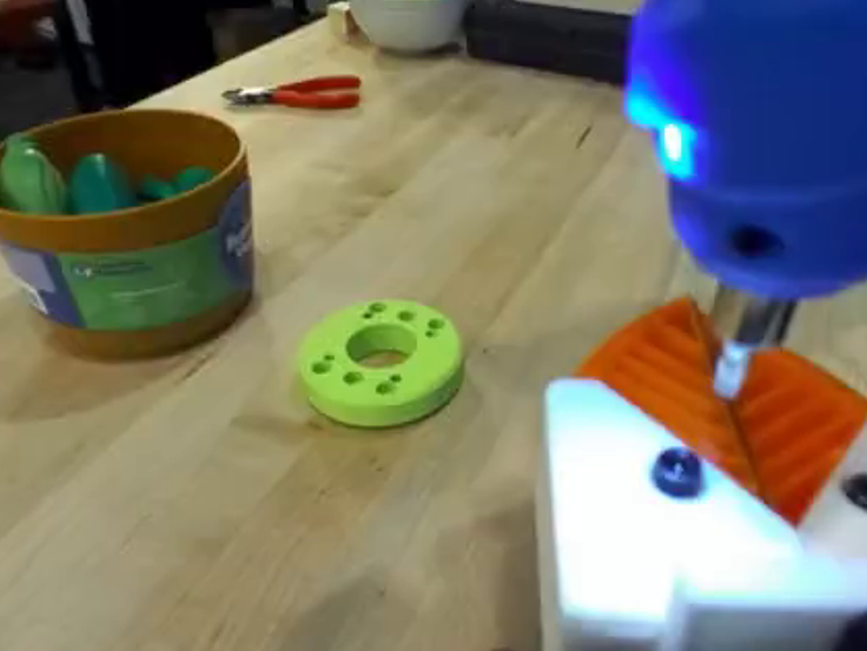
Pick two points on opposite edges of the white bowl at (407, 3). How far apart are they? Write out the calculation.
Physical size ≈ 12.7 cm
Opposite edges: (349, 9), (465, 9)
Size in pixels = 465 - 349 = 116 px
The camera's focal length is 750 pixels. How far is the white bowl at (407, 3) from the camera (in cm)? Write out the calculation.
Depth = focal length · physical size / size in pixels = 750 · 12.7 / 116 = 82.1 cm
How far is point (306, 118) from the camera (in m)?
0.712
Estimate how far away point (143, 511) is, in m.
0.342
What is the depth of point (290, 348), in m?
0.439
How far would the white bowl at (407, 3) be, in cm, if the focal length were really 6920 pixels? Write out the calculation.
Depth = focal length · physical size / size in pixels = 6920 · 12.7 / 116 = 757.6 cm
